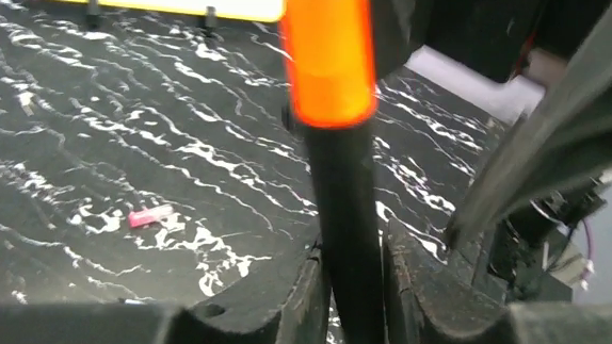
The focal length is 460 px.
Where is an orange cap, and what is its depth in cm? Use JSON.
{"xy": [325, 22], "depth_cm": 8.1}
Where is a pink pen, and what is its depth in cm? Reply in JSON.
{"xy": [149, 216], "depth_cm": 44.2}
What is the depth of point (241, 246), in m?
0.463
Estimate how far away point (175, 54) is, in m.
0.619
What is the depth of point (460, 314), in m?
0.071
